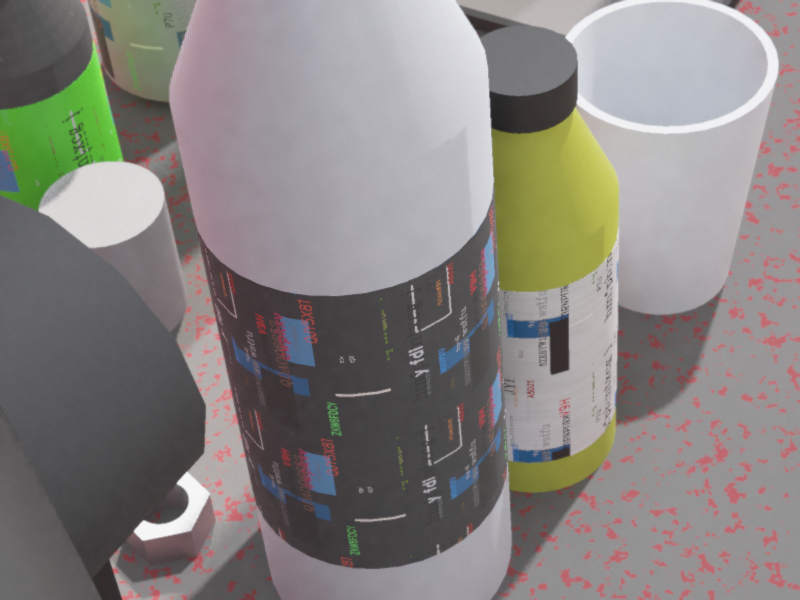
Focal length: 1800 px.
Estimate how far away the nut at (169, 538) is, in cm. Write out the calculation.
Real span ≈ 2.8 cm
Edge pixels: (148, 563), (209, 494)
Apparent span = √((209 − 148)² + (563 − 494)²) = 92 px
Distance from the camera = focal length × real span ÷ apparent span = 1800 × 2.8 ÷ 92 = 54.8 cm
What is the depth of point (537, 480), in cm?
56.7
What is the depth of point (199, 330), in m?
0.63
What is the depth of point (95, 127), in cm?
63.5
